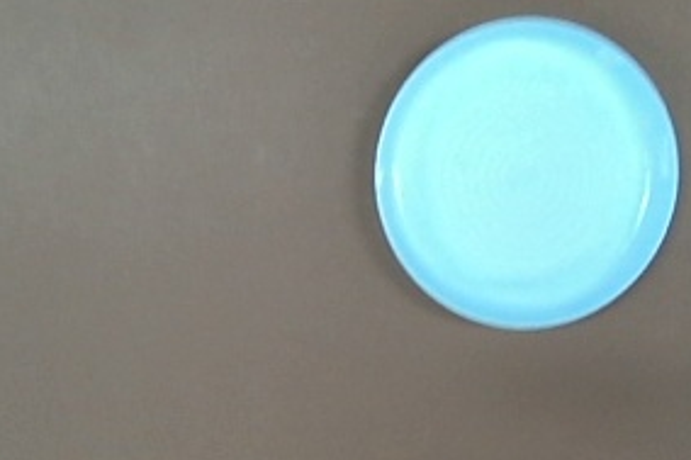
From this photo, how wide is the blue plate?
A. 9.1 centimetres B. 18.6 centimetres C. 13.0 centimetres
B
